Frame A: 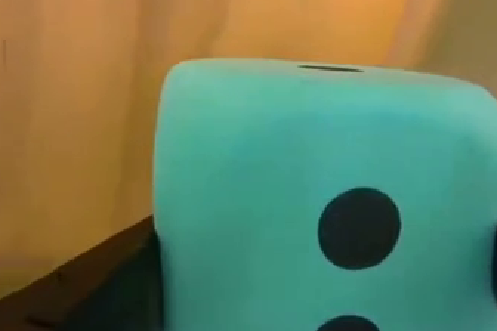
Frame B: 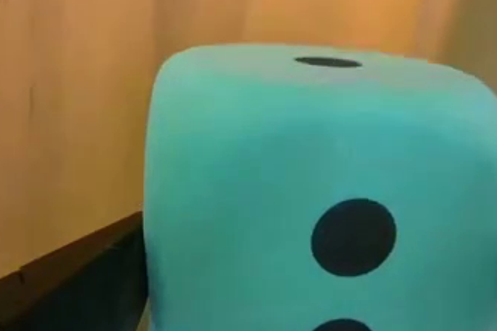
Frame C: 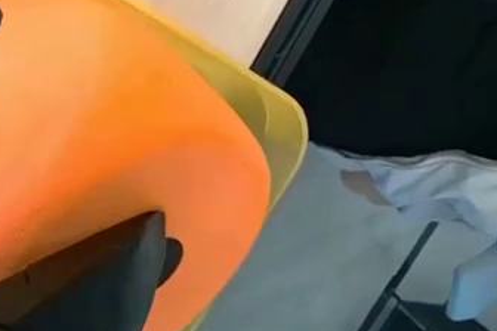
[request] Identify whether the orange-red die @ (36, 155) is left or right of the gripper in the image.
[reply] left
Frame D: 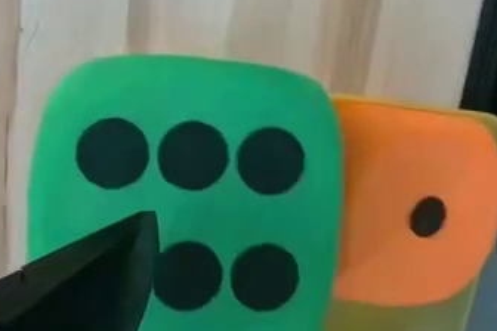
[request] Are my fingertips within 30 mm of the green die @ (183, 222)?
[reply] No
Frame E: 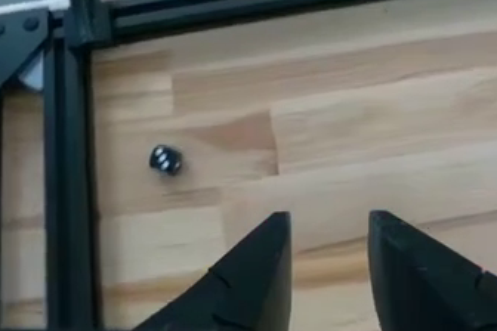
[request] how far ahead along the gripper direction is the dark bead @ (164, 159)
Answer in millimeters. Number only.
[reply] 141
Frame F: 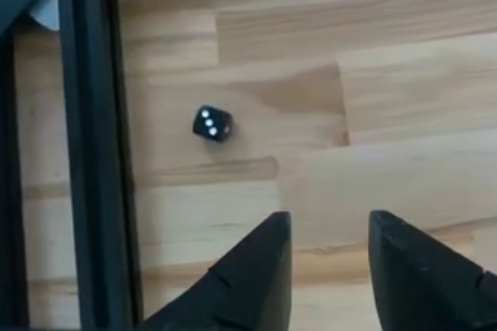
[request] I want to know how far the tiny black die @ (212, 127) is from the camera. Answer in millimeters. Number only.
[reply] 210
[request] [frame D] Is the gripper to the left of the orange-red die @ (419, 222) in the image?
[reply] Yes
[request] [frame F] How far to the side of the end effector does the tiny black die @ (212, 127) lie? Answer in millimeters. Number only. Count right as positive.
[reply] -44
